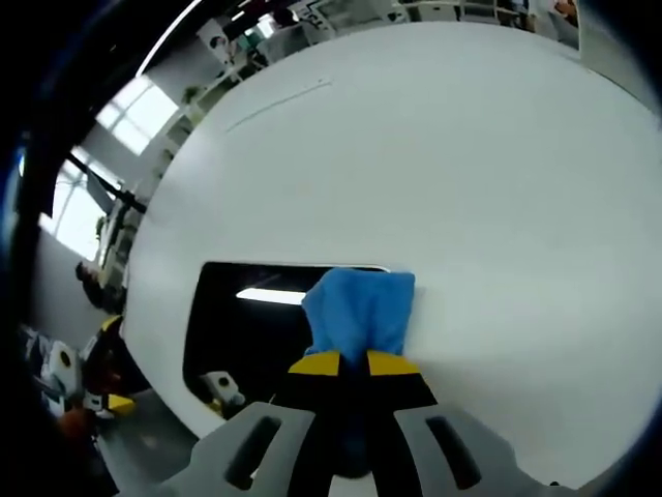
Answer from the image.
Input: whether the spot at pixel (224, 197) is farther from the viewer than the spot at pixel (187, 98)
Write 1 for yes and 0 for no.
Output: 0
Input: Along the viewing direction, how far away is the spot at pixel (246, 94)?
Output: ~21.5 in
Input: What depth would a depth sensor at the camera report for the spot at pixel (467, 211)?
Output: ~5.6 in
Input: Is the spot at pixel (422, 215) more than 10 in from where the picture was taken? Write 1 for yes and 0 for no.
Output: 0
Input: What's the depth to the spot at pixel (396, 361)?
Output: ~3.5 in
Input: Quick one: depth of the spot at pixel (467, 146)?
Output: ~6.4 in
